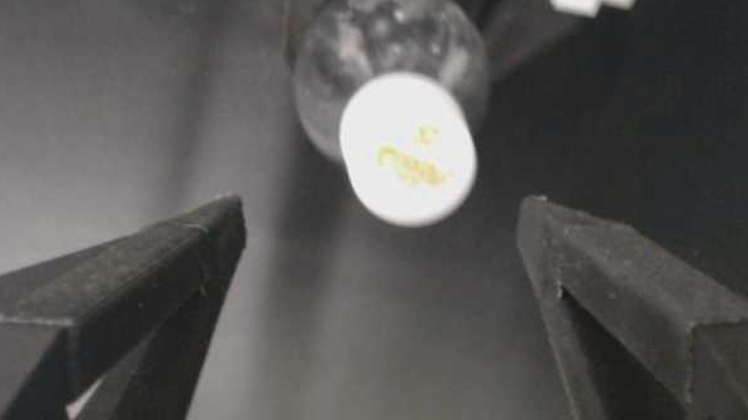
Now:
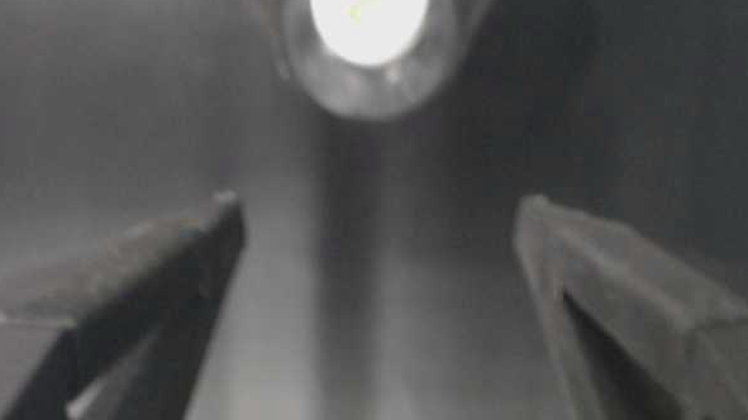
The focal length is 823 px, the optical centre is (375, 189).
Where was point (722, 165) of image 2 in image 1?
[703, 221]
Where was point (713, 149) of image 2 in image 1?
[699, 205]
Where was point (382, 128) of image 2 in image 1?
hidden
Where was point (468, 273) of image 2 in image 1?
[427, 271]
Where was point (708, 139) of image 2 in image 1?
[697, 194]
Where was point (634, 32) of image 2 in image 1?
[659, 72]
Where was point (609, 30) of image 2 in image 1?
[634, 65]
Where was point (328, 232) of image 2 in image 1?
[295, 203]
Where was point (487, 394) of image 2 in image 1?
[418, 381]
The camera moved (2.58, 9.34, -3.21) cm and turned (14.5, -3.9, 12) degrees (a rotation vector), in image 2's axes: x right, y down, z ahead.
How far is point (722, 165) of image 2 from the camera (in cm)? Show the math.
In image 1: (703, 221)
Lens distortion: small
Corrected for the turn = (703, 221) rotated by (-14.5, 3.9, -12) degrees = (804, 358)
Parallax in y = 358 − 165 = 193 px
Pixels from centre = 358 − 189 = 169 px
Depth = (focal length × move down − pixels from centre × move ahead) / parallax = (823 × 9.34 − 169 × (-3.21)) / 193 = (7686.82 − (-542.49)) / 193 = 8229.31 / 193 = 42.6 cm
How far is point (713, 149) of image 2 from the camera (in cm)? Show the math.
In image 1: (699, 205)
Lens distortion: small
Corrected for the turn = (699, 205) rotated by (-14.5, 3.9, -12) degrees = (794, 342)
Parallax in y = 342 − 149 = 193 px
Pixels from centre = 342 − 189 = 153 px
Depth = (focal length × move down − pixels from centre × move ahead) / parallax = (823 × 9.34 − 153 × (-3.21)) / 193 = (7686.82 − (-491.13)) / 193 = 8177.95 / 193 = 42.4 cm
